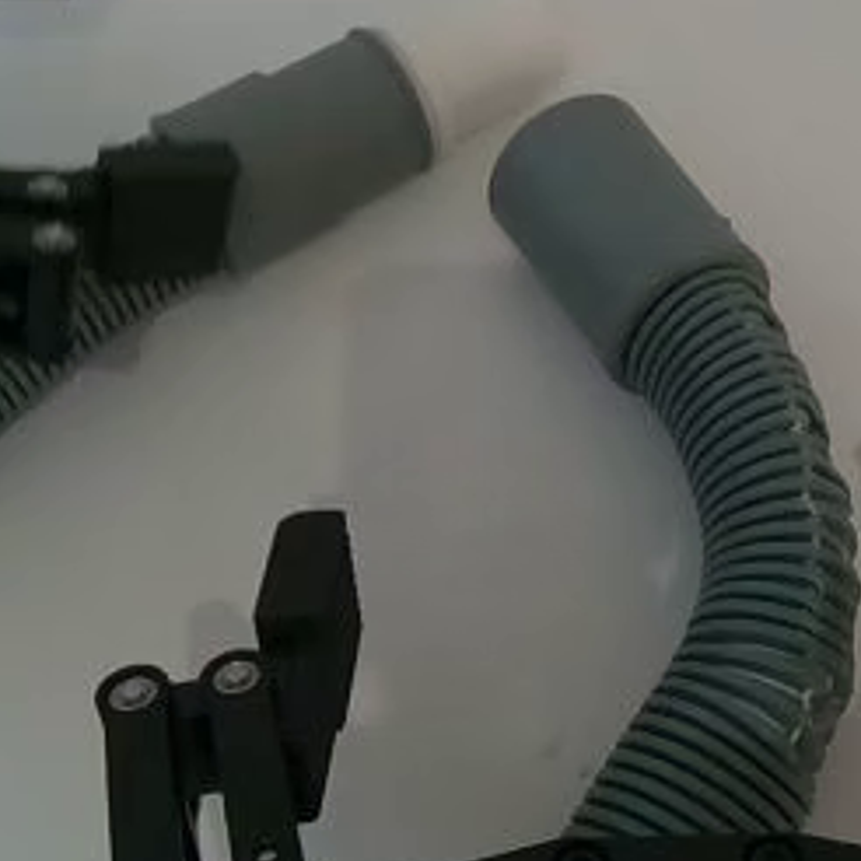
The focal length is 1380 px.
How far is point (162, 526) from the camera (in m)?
0.20
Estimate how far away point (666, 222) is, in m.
0.19
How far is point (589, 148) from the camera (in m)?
0.20
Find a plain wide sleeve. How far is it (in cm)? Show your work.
Pixel: (607, 211)
Endpoints: (540, 279), (682, 171)
Apparent span = √((682 - 540)² + (279 - 171)²) = 178 px
Physical span ≈ 2.6 cm
Depth = focal length × physical span / apparent span = 1380 × 2.6 / 178 = 20.2 cm
